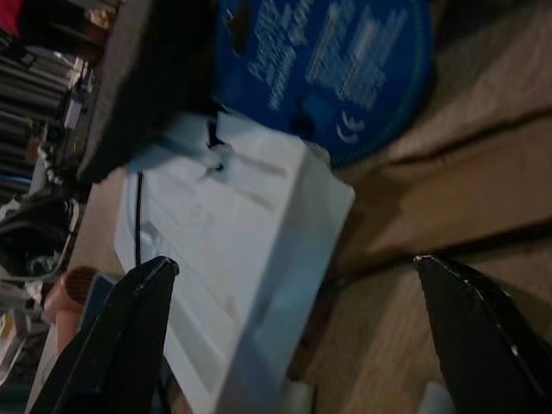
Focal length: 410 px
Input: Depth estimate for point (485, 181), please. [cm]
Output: 11.7
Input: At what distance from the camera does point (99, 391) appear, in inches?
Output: 2.4
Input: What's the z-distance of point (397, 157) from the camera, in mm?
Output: 144
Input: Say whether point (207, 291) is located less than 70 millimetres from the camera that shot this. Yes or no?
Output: no
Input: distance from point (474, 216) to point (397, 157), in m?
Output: 0.036
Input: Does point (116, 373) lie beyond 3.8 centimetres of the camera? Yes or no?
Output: yes
